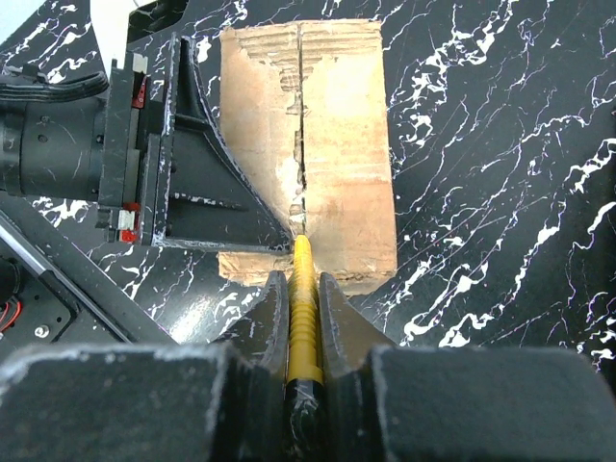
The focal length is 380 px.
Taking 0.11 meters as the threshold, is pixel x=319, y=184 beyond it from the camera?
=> Yes
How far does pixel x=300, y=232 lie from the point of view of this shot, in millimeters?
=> Roughly 219 millimeters from the viewpoint.
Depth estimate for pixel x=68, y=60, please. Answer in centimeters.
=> It's roughly 50.9 centimeters from the lens.
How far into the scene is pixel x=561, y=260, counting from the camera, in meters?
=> I'd say 0.413 meters.
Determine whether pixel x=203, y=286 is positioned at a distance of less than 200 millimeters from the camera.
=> No
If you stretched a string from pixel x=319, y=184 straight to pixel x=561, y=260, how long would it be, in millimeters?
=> They're about 338 millimeters apart.
